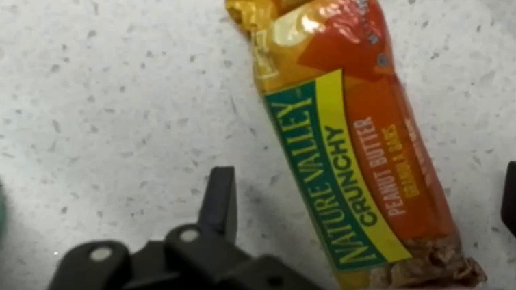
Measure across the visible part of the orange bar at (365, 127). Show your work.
Physical span ≈ 3.9 cm
Edges: (285, 155), (412, 111)
Span in pixels = sqrt((412 - 285)^2 + (155 - 111)^2) = 134 px
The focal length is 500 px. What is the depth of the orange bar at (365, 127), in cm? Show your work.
Depth = focal length * physical span / span in pixels = 500 * 3.9 / 134 = 14.6 cm
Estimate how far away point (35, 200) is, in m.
0.19
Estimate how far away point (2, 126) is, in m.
0.18
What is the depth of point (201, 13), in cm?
16.1
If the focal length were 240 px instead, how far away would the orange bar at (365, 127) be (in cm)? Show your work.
Depth = focal length * physical span / span in pixels = 240 * 3.9 / 134 = 7.0 cm
